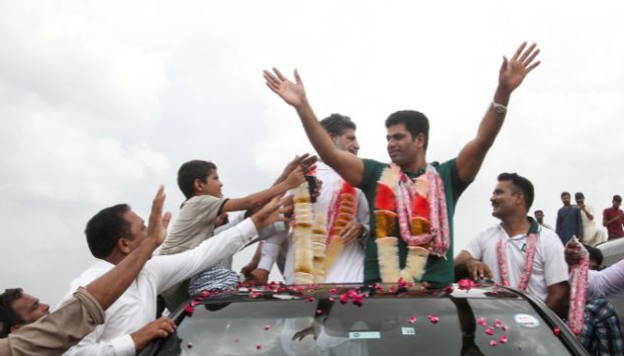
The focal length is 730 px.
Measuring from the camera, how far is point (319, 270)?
400 centimetres

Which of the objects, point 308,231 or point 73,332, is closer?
point 73,332

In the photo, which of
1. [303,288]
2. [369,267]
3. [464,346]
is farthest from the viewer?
[369,267]

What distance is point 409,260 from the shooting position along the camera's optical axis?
3.63m

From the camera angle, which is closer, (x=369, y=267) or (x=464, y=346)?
(x=464, y=346)

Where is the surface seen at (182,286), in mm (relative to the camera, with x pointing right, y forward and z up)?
(-708, 4017, -594)

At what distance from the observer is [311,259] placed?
13.1ft

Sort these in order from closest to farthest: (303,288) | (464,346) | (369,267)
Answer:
1. (464,346)
2. (303,288)
3. (369,267)

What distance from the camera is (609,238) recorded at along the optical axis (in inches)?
490

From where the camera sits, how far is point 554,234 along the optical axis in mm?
4597

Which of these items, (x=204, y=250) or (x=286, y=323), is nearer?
(x=286, y=323)

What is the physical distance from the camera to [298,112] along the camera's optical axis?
12.3 ft

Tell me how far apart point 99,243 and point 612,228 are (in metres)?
11.0

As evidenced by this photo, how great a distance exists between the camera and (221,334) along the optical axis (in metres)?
2.64

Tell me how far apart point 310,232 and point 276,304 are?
132cm

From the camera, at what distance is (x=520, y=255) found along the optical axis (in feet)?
14.7

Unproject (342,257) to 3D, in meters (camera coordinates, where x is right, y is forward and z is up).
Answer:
(0.17, 4.07, -0.44)

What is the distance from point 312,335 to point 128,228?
3.45 ft

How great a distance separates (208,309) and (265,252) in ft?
5.33

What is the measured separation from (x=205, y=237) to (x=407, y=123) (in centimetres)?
131

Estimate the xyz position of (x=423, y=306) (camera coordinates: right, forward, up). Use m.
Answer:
(0.41, 2.70, -0.48)

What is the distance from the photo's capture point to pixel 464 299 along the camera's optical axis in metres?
2.78

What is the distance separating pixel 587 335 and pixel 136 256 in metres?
4.16
